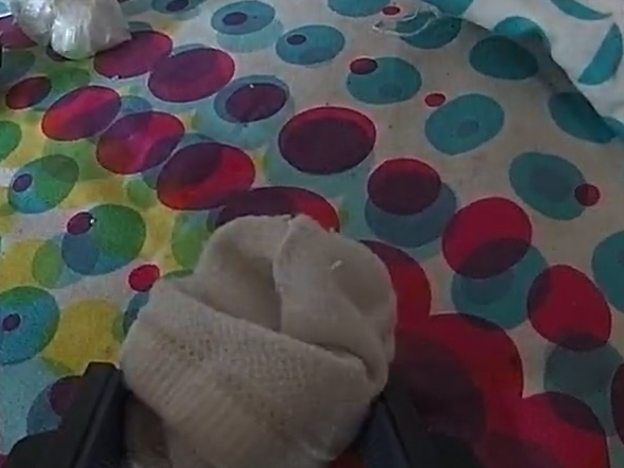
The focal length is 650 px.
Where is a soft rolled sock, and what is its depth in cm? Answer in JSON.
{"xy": [263, 376], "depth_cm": 9.9}
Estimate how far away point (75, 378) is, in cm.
14.8
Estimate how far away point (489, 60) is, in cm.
20.0
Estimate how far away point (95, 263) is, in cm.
17.2
